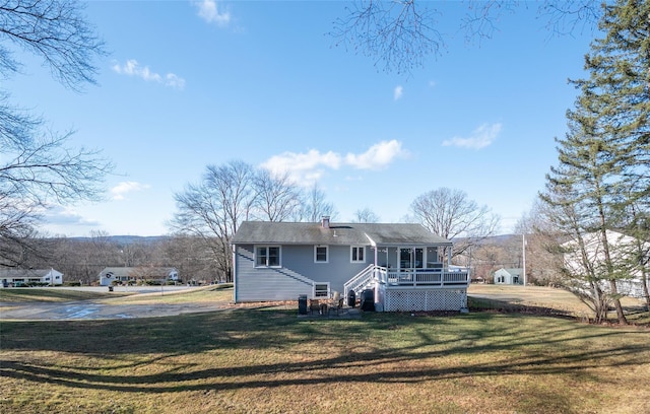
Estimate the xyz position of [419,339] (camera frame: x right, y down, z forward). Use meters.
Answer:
(2.82, 3.93, 9.61)

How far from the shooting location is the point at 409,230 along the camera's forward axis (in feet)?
69.6

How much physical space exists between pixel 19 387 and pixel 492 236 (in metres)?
47.6

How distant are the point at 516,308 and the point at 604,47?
12.8 metres

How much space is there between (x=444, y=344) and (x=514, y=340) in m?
2.24

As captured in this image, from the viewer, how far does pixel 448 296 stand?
54.0 ft

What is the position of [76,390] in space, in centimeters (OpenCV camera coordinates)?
(-440, 325, 574)

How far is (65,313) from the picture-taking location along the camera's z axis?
1694cm

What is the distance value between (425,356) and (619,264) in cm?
1027

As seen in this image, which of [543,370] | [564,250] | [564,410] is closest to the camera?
[564,410]

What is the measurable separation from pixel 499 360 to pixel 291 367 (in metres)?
4.87

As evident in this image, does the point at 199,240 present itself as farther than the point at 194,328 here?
Yes

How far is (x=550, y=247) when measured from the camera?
14836 mm

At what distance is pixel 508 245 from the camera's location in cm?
6431

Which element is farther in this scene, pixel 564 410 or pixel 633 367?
pixel 633 367

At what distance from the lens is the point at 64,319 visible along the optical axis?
1474 cm

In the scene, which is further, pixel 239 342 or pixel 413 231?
pixel 413 231

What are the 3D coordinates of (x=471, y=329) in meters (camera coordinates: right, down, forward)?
(5.02, 4.18, 11.07)

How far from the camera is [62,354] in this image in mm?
7543

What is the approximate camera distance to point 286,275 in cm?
1889

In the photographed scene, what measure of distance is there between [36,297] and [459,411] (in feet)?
107

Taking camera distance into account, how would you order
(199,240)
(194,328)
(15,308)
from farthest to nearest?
(199,240) → (15,308) → (194,328)

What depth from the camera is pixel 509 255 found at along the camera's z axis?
66250 mm
